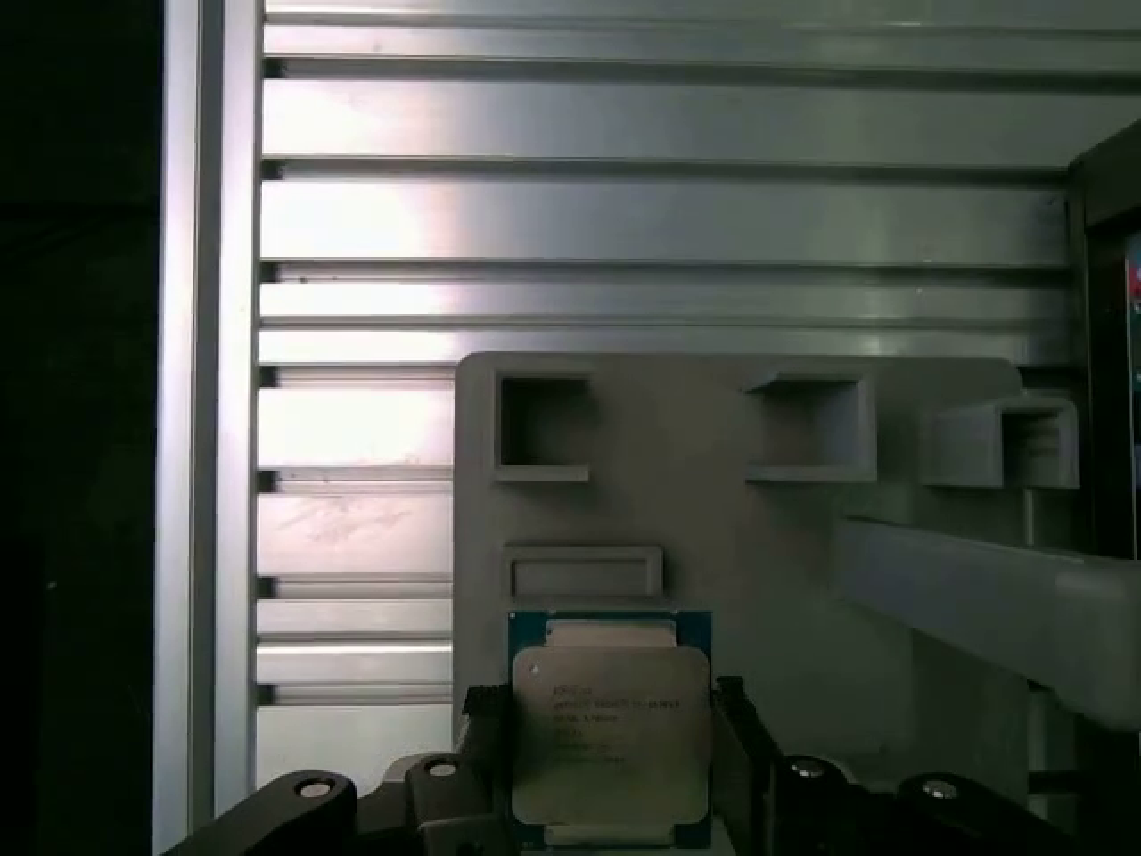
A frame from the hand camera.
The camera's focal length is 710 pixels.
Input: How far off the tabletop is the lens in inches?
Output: 10.7 in.
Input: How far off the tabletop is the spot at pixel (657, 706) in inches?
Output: 4.7 in.
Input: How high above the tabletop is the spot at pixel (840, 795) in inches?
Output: 6.4 in.
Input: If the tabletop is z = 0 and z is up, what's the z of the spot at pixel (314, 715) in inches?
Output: 0.0 in.
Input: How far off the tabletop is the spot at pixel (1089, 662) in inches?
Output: 5.5 in.
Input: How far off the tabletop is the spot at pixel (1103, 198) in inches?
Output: 1.0 in.
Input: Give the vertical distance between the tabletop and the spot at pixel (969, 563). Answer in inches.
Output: 3.7 in.
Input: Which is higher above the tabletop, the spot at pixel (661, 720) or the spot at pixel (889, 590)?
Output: The spot at pixel (661, 720).
